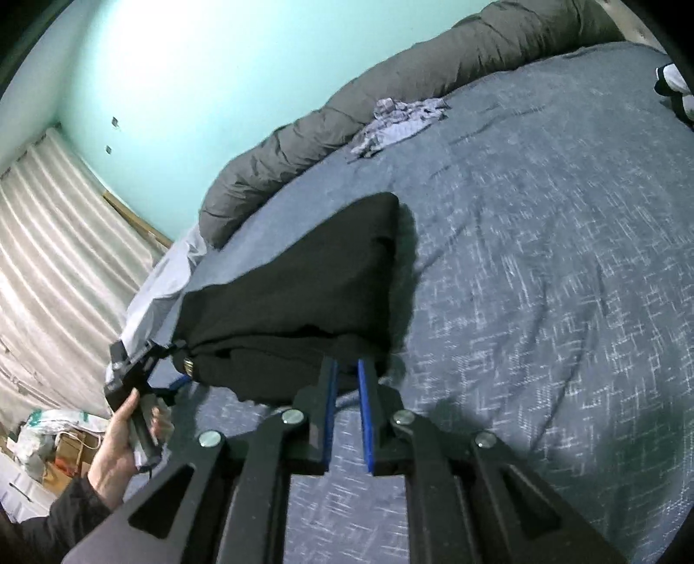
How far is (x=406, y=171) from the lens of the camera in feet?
1.230

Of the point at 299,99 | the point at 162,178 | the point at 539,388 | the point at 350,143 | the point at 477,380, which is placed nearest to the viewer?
the point at 539,388

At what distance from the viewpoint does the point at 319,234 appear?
31.4cm

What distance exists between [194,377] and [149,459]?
164mm

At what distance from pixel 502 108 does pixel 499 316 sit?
406 millimetres

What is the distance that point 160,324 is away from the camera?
96.6 centimetres

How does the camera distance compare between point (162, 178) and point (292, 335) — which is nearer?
point (292, 335)

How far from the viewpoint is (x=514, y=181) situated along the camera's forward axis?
8.28 inches

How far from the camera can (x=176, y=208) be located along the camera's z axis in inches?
57.06

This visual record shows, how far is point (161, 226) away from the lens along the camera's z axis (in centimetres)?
159.9

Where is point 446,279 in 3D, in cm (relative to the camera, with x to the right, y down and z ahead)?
(7.9, -1.7, 20.3)

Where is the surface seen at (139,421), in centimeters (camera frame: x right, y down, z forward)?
(-31.3, 18.2, 28.2)

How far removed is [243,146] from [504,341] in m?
1.355

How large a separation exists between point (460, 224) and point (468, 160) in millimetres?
132

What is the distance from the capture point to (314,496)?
0.527 feet

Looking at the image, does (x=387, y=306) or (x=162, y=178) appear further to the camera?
(x=162, y=178)

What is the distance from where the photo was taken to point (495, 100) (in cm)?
34.6
